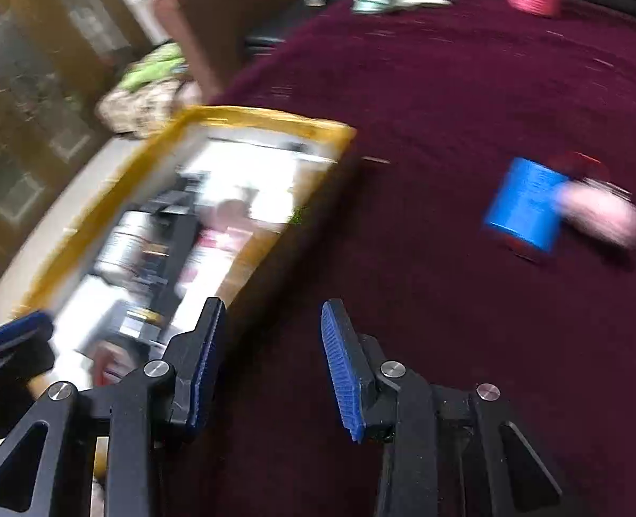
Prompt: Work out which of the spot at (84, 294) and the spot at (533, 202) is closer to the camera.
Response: the spot at (533, 202)

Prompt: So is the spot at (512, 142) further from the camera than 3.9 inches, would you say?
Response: yes

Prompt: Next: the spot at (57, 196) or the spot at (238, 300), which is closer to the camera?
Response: the spot at (238, 300)

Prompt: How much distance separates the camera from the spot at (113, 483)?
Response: about 1.6 inches

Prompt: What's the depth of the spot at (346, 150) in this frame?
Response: about 8.9 inches

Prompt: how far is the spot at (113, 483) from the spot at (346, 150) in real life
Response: about 8.9 inches

